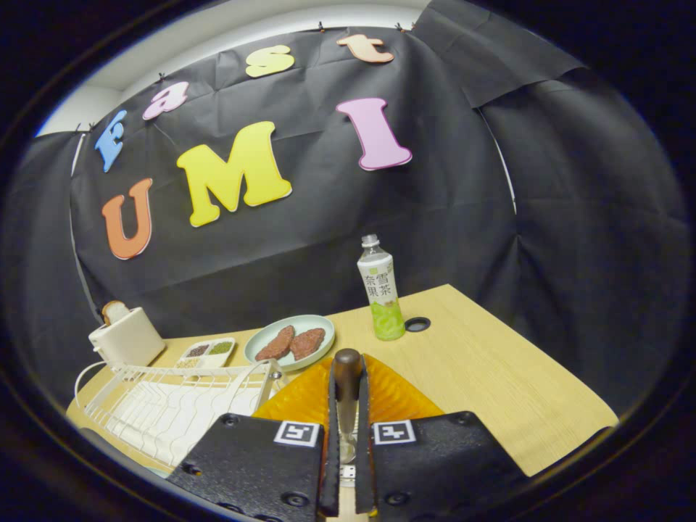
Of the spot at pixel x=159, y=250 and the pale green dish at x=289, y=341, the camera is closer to the pale green dish at x=289, y=341.
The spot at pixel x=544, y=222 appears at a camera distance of 54 cm.
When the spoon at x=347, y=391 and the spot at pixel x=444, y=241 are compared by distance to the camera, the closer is the spoon at x=347, y=391.
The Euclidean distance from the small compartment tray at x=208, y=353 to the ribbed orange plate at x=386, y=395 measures 56 cm.
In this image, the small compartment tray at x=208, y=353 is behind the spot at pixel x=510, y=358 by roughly 21 cm.
